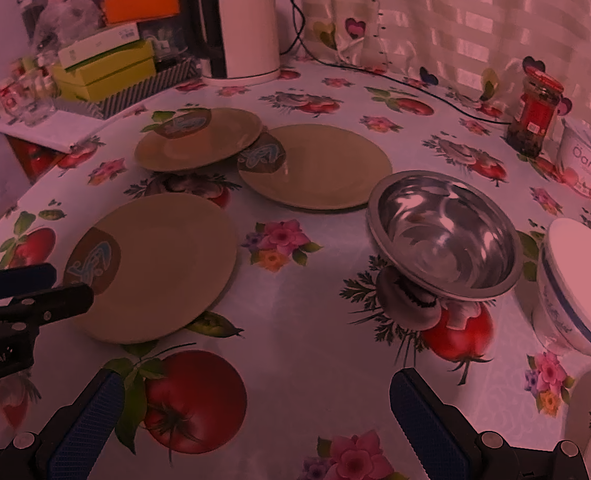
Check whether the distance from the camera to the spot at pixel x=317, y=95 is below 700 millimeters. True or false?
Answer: True.
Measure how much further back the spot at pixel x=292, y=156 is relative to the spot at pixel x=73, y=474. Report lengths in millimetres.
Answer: by 275 millimeters
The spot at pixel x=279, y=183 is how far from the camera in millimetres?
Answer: 291 millimeters or so.
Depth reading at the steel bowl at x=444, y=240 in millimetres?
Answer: Its depth is about 259 millimeters.
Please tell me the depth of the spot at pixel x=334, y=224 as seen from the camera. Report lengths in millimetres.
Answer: I'd estimate 269 millimeters.
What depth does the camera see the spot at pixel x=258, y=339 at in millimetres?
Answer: Its depth is about 197 millimeters.
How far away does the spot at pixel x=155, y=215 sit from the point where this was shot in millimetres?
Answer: Looks like 266 millimeters.
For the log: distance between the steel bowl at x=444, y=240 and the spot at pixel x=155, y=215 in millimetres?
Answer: 255 millimeters
